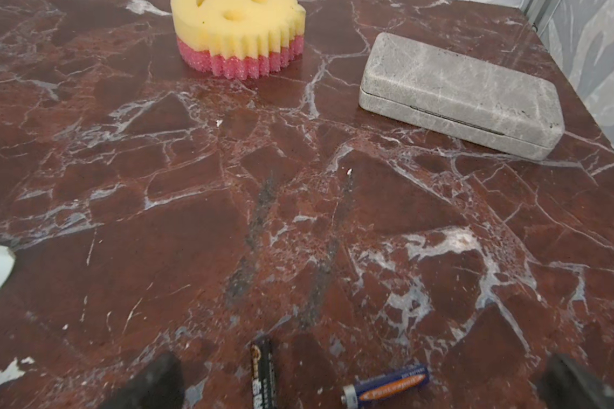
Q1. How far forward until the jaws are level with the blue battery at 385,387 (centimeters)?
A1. 4.7

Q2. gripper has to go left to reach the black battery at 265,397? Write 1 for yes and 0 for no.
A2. 1

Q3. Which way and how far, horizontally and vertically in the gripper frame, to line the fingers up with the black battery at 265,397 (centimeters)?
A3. left 3.9 / down 7.1

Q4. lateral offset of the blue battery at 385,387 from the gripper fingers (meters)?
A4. right 0.015

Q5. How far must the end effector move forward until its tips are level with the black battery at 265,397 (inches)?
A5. 1.5

